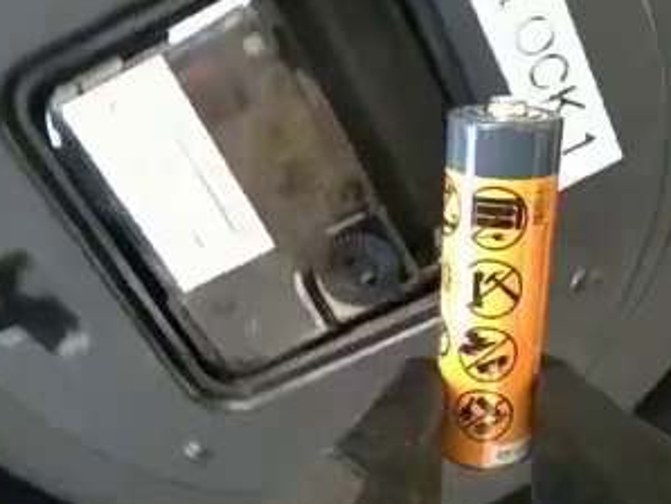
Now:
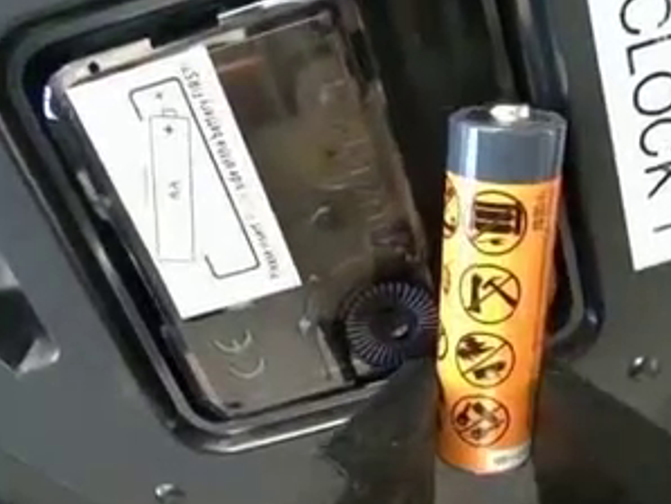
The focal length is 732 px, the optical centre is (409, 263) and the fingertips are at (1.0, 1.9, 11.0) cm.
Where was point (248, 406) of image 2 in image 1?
[251, 362]
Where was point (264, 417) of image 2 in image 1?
[266, 373]
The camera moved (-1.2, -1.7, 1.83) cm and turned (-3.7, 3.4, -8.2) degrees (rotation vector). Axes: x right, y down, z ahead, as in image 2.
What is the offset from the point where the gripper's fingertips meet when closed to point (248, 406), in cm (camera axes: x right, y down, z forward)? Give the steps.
In image 1: (251, 362)
Lens distortion: small
With the camera's turn undone = (251, 362) rotated by (3.7, -3.4, 8.2) degrees = (197, 289)
Disparity in y = 289 − 406 = -117 px
Pixels from centre = 289 − 263 = 26 px
Depth = (focal length × move down − pixels from centre × move ahead) ÷ disparity = (732 × (-1.7) − 26 × 1.83) ÷ (-117) = (-1244.4 − 47.58) ÷ (-117) = -1291.98 ÷ (-117) = 11.0 cm
Right of the camera = (x − centre x) × depth ÷ focal length = (248 − 409) × 11.0 ÷ 732 = -2.4 cm
Down from the camera = (y − centre y) × depth ÷ focal length = (406 − 263) × 11.0 ÷ 732 = 2.1 cm
Offset = (right, down, depth) − fingertips = (-2.4, 2.1, 11.0) − (1.0, 1.9, 11.0) = (-3.4, 0.2, 0.0) cm
Between the fingers? maybe
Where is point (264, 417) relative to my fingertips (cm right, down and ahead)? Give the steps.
In image 1: (266, 373)
Lens distortion: small
With the camera's turn undone = (266, 373) rotated by (3.7, -3.4, 8.2) degrees = (211, 302)
Disparity in y = 302 − 417 = -115 px
Pixels from centre = 302 − 263 = 39 px
Depth = (focal length × move down − pixels from centre × move ahead) ÷ disparity = (732 × (-1.7) − 39 × 1.83) ÷ (-115) = (-1244.4 − 71.37) ÷ (-115) = -1315.77 ÷ (-115) = 11.4 cm
Right of the camera = (x − centre x) × depth ÷ focal length = (264 − 409) × 11.4 ÷ 732 = -2.3 cm
Down from the camera = (y − centre y) × depth ÷ focal length = (417 − 263) × 11.4 ÷ 732 = 2.4 cm
Offset = (right, down, depth) − fingertips = (-2.3, 2.4, 11.4) − (1.0, 1.9, 11.0) = (-3.3, 0.5, 0.4) cm
Between the fingers? maybe
